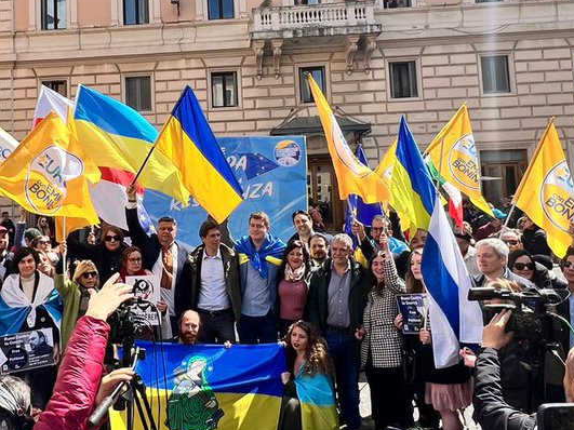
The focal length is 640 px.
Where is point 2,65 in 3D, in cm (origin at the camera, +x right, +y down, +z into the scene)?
(-1008, -530, 2127)

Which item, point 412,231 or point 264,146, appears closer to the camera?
point 412,231

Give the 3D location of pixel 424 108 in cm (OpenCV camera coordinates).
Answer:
(446, -364, 2253)

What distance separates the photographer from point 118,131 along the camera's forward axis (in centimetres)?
718

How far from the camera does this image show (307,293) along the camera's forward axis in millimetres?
6560

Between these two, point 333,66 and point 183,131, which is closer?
point 183,131

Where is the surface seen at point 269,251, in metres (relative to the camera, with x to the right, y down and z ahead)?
(-0.23, 0.38, 7.18)

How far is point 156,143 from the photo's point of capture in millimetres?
6335

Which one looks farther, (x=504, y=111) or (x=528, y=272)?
(x=504, y=111)

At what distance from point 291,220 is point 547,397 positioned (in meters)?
8.01

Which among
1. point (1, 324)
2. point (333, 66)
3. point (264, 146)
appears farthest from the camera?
point (333, 66)

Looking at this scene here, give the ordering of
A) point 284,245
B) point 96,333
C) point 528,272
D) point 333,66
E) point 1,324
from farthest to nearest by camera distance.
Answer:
point 333,66, point 284,245, point 528,272, point 1,324, point 96,333

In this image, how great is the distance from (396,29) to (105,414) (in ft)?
71.6

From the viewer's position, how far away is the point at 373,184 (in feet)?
27.7

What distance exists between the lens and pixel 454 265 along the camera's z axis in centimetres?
463

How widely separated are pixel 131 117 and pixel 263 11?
51.0 feet

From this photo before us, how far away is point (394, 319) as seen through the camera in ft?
19.2

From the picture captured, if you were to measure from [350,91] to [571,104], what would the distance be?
7.13 metres

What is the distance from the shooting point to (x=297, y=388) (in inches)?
222

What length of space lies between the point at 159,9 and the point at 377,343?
62.3 ft

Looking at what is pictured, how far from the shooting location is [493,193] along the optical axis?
22482 mm

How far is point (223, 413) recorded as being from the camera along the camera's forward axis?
5.74 meters

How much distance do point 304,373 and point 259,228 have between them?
68.4 inches
